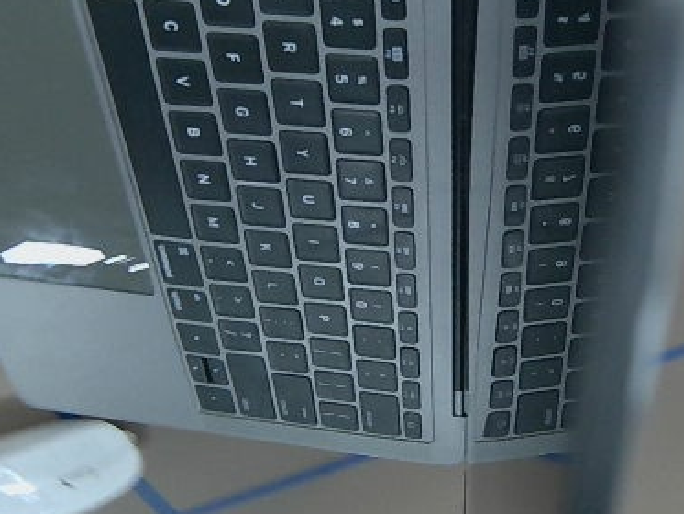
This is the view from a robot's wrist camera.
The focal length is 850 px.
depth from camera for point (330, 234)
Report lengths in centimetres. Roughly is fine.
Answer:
31 cm.
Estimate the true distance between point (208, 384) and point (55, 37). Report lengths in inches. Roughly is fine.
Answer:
6 in.
